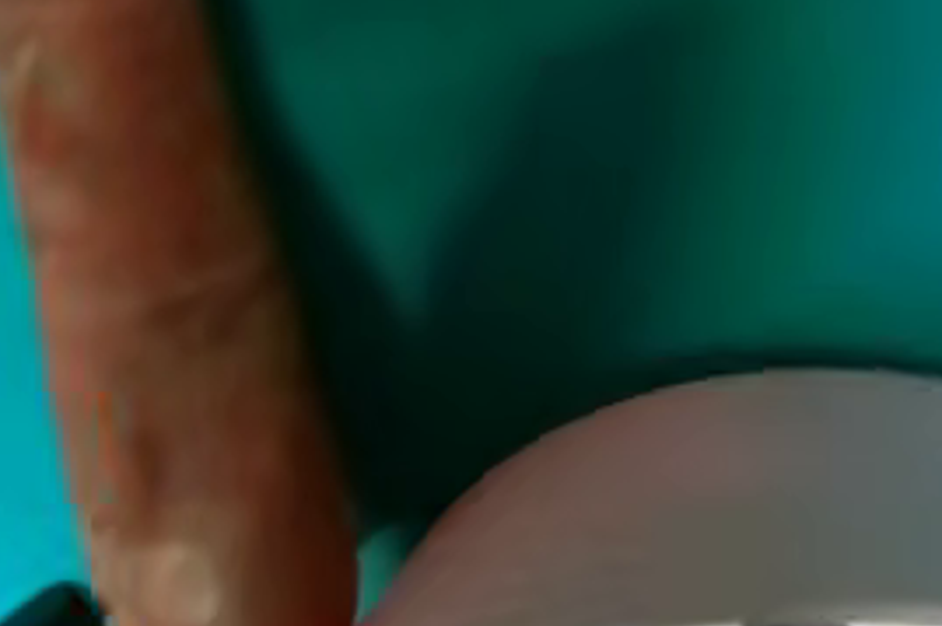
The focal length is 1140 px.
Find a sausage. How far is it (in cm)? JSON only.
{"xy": [197, 449], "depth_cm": 10.6}
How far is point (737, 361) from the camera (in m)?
0.115
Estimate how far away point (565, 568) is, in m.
0.089
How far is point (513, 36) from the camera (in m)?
0.106
